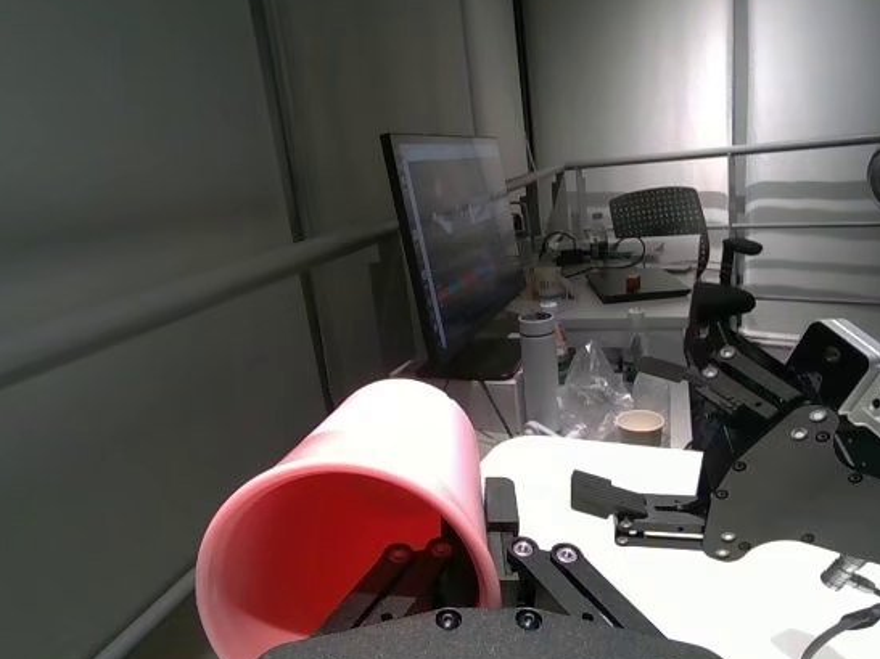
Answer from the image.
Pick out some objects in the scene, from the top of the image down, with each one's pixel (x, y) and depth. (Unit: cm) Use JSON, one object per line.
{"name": "black computer monitor", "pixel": [451, 198], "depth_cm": 116.0}
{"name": "black office chair", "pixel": [670, 211], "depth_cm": 271.2}
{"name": "clear plastic bottle", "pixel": [597, 232], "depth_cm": 238.9}
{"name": "black laptop", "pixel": [610, 285], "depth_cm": 170.7}
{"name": "gray thermos bottle", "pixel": [536, 328], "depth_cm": 111.3}
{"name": "clear plastic bottle", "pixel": [562, 347], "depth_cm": 129.1}
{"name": "clear plastic bottle", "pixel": [650, 392], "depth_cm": 103.8}
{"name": "clear plastic bag", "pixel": [592, 394], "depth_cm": 110.4}
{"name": "paper cup", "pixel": [633, 426], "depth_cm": 99.1}

